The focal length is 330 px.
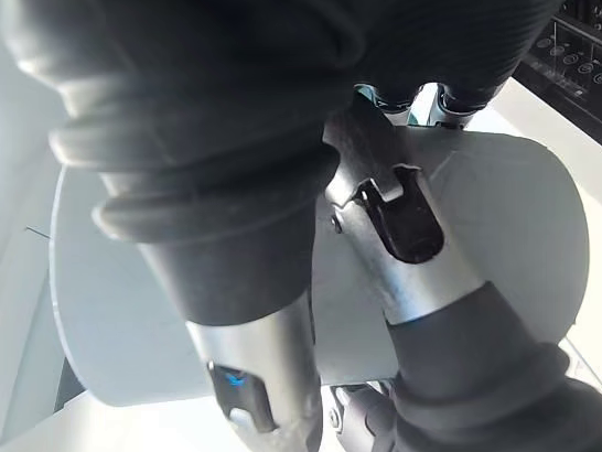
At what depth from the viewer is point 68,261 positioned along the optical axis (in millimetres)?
83

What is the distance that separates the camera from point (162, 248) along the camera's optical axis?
0.199 feet

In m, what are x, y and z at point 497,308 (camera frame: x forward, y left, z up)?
(0.069, -0.042, -0.018)

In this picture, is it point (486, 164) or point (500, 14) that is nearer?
point (500, 14)

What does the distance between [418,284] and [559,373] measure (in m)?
0.043

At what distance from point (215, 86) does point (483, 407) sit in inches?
3.11

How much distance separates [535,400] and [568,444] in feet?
0.037

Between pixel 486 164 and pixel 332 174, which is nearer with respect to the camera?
pixel 332 174

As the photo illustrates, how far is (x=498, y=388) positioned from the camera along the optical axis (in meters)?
0.068

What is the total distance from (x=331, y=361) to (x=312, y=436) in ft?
0.062

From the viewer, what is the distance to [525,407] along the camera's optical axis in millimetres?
69

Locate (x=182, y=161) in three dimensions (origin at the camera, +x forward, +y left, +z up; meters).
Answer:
(0.052, 0.018, 0.010)

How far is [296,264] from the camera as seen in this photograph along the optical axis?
0.216ft

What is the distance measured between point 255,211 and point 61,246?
0.058m

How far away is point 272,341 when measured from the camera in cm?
6.9

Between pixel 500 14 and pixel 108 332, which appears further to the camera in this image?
pixel 108 332

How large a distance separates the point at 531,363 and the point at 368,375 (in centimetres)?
4.0

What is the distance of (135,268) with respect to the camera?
8.5 centimetres

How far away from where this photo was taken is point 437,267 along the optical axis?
68mm

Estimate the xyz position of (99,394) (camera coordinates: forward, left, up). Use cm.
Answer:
(8.8, 5.4, -4.5)

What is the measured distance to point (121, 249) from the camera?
0.276ft
